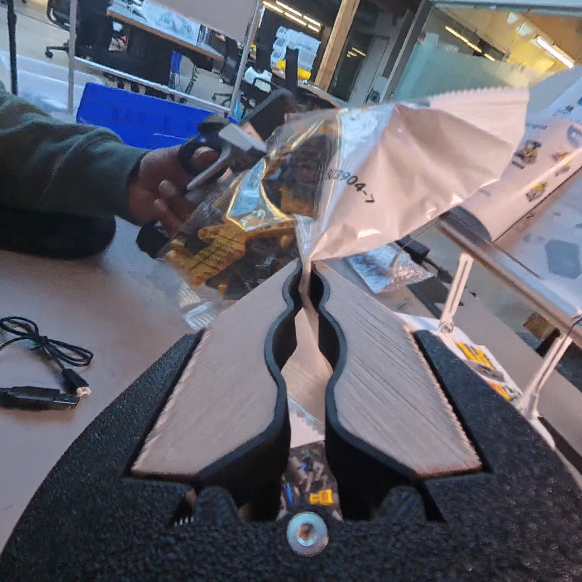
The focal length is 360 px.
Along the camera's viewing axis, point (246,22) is 2340 mm out.
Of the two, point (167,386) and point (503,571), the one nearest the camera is point (503,571).
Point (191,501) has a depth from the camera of 60 mm.
